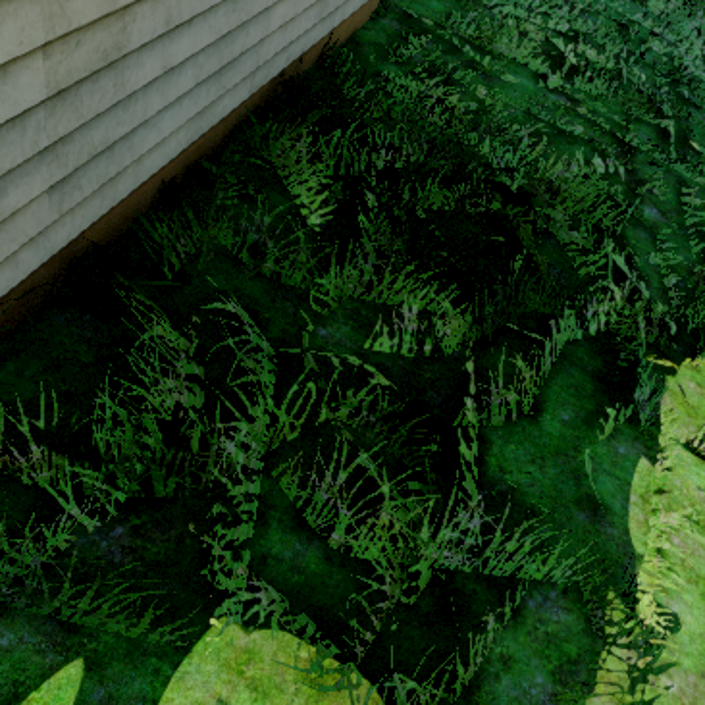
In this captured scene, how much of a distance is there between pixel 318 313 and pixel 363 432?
0.84 metres

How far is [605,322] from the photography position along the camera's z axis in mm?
4831

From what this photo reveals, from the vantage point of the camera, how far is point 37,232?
2.89 metres

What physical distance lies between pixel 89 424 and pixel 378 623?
1692 millimetres

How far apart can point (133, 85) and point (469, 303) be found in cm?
271

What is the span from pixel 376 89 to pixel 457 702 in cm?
488

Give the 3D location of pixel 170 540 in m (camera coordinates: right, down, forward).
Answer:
(-0.85, 0.84, 3.05)

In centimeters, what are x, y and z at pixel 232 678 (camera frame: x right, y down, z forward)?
(-51, 135, 286)

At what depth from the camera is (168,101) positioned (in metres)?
3.28

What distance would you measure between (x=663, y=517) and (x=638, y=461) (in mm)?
408

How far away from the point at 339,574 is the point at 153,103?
2.61 metres

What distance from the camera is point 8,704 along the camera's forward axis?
8.46 ft

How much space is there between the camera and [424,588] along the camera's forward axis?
3.34 meters

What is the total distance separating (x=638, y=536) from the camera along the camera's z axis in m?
3.95

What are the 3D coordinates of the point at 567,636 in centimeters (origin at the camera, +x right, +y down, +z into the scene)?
(112, 144, 347)

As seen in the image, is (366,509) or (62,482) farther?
(366,509)

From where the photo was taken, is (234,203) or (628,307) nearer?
(234,203)

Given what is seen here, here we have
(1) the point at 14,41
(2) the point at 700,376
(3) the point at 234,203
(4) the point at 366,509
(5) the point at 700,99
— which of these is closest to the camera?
(1) the point at 14,41

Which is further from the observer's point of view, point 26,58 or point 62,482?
point 62,482

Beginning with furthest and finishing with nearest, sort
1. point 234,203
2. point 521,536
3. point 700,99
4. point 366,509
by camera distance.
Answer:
point 700,99 > point 234,203 > point 521,536 > point 366,509

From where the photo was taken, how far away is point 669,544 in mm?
3913

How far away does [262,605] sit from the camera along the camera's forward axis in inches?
114

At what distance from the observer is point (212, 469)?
321 centimetres
